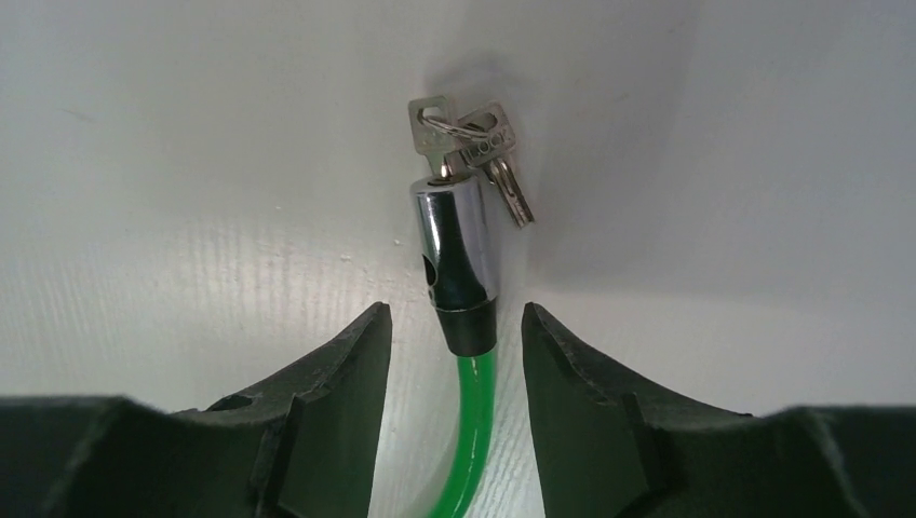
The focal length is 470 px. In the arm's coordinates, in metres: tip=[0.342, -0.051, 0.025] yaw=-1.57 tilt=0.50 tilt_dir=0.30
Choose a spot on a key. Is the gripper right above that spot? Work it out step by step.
Key: at (485, 153)
Spot straight below the gripper: (456, 311)
Gap right in the picture ≈ 0.007 m
Gap up in the picture ≈ 0.048 m
Picture right, in the arm's axes = (cos(yaw), sin(yaw)) = (cos(-1.57), sin(-1.57)) = (0.001, -1.000)
Picture up, in the arm's axes = (-sin(yaw), cos(yaw)) = (1.000, 0.001)
Move = gap right · picture right + gap up · picture up = 0.007 · (0.001, -1.000) + 0.048 · (1.000, 0.001) = (0.048, -0.007) m
Goal = tip + move = (0.342, -0.051) + (0.048, -0.007) = (0.390, -0.058) m
Distance to move = √(0.048² + (-0.007)²) = 0.049 m
Lined up (within 0.02 m)? 0.049 ≥ 0.02, so no
